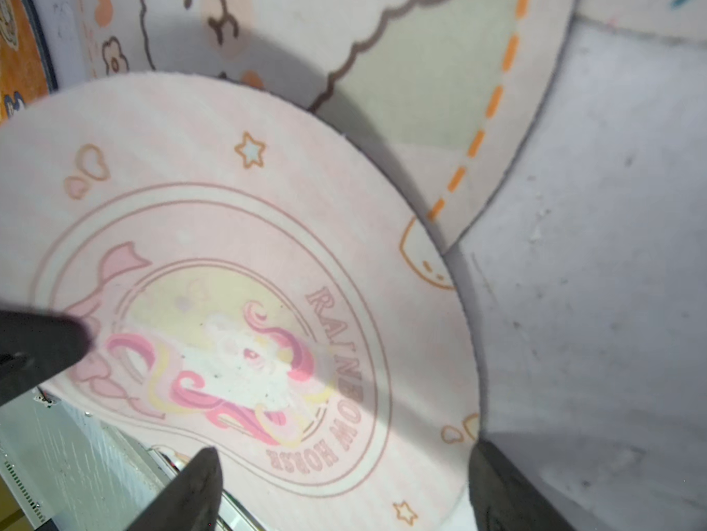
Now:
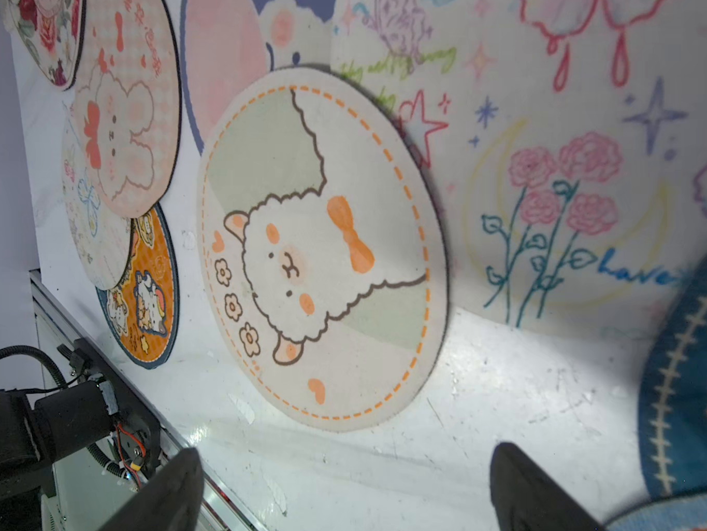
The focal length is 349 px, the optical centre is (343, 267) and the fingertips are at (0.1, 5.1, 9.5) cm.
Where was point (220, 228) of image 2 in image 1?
out of view
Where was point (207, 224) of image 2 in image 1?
out of view
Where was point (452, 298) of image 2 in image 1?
[584, 2]
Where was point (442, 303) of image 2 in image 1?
[557, 13]
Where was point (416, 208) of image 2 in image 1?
out of view
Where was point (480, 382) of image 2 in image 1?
[604, 211]
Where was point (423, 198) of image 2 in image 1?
out of view
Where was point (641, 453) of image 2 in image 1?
out of view
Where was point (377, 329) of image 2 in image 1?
[387, 118]
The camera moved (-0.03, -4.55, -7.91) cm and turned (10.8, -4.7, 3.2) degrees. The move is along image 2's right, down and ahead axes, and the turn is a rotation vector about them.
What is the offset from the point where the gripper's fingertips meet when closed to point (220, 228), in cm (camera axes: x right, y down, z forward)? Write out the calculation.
Match in image 1: out of view, so can't triangulate
Estimated depth ≈ 23.0 cm
Right of the camera ≈ -8.1 cm
Down from the camera ≈ -2.4 cm
Offset = (right, down, depth) - fingertips = (-8.1, -2.4, 23.0) - (0.1, 5.1, 9.5) = (-8.2, -7.5, 13.5) cm
Between the fingers? no
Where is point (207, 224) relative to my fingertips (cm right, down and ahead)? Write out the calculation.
Match in image 1: out of view, so can't triangulate
Estimated depth ≈ 23.8 cm
Right of the camera = (x - centre x) × depth / focal length = (207 - 343) × 23.8 / 349 = -9.3 cm
Down from the camera = (y - centre y) × depth / focal length = (224 - 267) × 23.8 / 349 = -2.9 cm
Offset = (right, down, depth) - fingertips = (-9.3, -2.9, 23.8) - (0.1, 5.1, 9.5) = (-9.4, -8.0, 14.3) cm
Between the fingers? no
